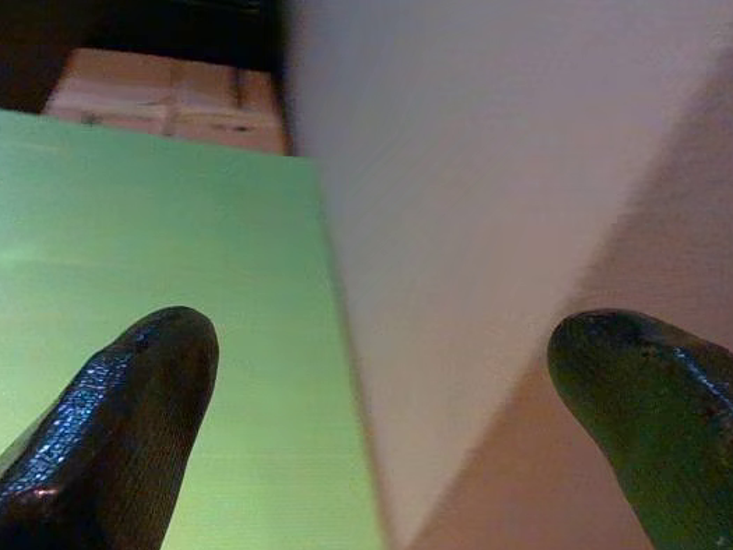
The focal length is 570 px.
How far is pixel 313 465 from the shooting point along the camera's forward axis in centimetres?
37.4

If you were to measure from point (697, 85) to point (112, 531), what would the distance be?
19.0 centimetres

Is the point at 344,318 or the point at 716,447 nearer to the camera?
the point at 716,447

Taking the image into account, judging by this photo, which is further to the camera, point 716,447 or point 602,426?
point 602,426

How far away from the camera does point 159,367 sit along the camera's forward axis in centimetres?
7.8

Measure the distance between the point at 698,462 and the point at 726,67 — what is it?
139 millimetres

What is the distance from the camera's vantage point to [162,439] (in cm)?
7.6

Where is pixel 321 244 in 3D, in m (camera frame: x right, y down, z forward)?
(-0.044, -0.029, 0.562)

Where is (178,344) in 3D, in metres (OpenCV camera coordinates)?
(-0.029, 0.011, 0.086)

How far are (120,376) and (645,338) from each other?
0.242 ft

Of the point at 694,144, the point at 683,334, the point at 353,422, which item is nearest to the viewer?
the point at 683,334

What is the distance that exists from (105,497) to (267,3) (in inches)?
39.39

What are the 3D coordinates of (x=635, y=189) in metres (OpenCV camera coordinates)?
(0.091, -0.029, 0.194)

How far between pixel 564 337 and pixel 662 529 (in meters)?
0.03

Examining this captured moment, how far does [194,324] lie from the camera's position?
94 millimetres

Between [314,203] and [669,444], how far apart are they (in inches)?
22.08

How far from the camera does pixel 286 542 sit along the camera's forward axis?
330mm

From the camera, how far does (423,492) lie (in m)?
0.34

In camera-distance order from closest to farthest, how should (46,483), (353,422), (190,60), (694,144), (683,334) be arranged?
(46,483)
(683,334)
(694,144)
(353,422)
(190,60)

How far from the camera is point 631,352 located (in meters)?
0.08

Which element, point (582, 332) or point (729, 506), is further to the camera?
point (582, 332)

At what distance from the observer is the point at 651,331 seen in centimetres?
8.4

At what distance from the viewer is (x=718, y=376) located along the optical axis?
7.3 centimetres
